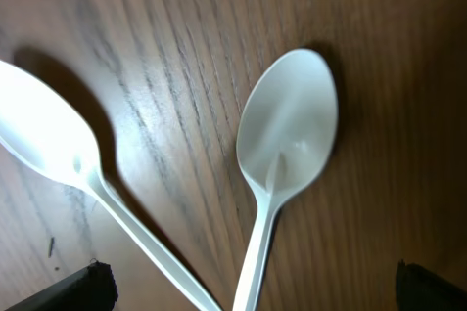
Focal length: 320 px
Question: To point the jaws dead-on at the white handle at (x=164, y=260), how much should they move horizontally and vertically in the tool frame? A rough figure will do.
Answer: To center the white handle at (x=164, y=260) on the tool axis, the gripper moves 46 mm to the left and 45 mm down.

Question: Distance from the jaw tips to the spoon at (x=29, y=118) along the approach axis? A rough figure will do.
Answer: About 65 mm along the axis.

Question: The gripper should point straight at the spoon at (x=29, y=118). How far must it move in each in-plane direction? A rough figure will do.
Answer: Correction is 99 mm to the left and 30 mm up.

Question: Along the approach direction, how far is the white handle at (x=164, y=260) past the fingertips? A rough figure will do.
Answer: Around 58 mm to go.

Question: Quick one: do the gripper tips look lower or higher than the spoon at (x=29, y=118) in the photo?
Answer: The gripper tips are lower in the photo.

